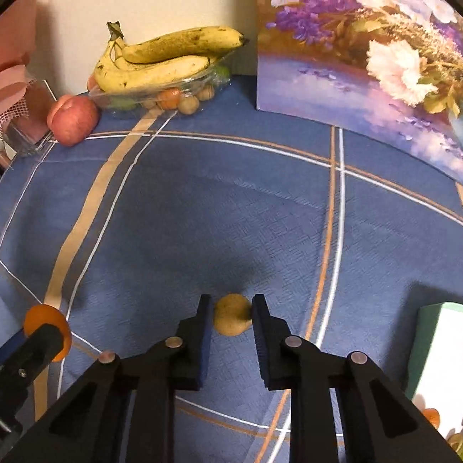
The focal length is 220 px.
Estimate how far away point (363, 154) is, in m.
0.182
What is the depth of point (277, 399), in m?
0.121
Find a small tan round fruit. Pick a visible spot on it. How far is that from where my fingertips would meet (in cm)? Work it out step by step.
Where the fingertips would meet: at (231, 304), depth ≈ 12.9 cm
Small tan round fruit: at (231, 320), depth ≈ 12.5 cm
Forward = object depth - fingertip depth = 12.5 - 12.9 = -0.4 cm
Right of the fingertips ≈ 0.0 cm
Down from the fingertips ≈ 0.9 cm
Straight-line distance = √(forward² + right² + down²) = √((-0.4)² + 0.0² + 0.9²) = 1.0 cm
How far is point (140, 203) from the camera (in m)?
0.183
